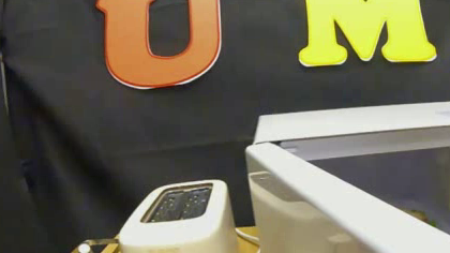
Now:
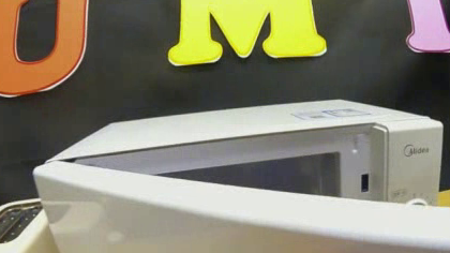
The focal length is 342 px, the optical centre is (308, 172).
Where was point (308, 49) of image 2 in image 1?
[421, 55]
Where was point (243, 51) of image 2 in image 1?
[365, 55]
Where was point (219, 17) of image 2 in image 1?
[342, 23]
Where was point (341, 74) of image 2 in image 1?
[449, 78]
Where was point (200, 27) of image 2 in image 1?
[326, 32]
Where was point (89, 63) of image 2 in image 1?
[223, 60]
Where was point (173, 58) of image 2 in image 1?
[303, 59]
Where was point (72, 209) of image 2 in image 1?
moved
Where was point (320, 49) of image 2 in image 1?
[431, 55]
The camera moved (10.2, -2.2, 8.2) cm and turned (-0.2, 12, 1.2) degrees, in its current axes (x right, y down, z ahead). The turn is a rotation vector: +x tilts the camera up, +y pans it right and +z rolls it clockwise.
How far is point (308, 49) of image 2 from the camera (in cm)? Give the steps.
In image 1: (421, 55)
Lens distortion: too large to triangulate
Depth ≈ 68.8 cm
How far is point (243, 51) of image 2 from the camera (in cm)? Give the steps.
In image 1: (365, 55)
Lens distortion: too large to triangulate
Depth ≈ 64.0 cm
